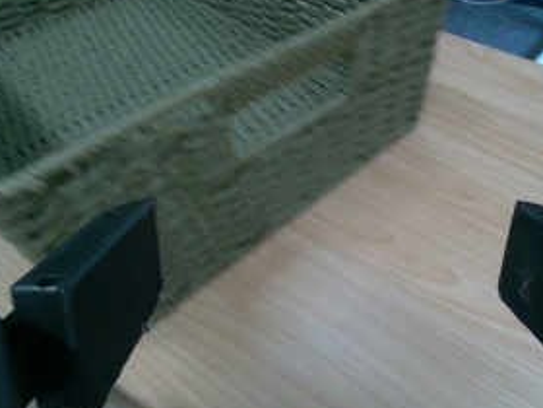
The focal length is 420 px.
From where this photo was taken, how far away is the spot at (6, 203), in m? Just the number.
0.137

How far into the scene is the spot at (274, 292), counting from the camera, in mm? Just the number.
236

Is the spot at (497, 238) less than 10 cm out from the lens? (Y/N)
N.

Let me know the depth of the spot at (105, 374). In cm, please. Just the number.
7.1

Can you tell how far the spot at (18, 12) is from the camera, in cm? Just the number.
42.6

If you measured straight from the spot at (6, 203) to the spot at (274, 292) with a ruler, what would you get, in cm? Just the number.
14.0

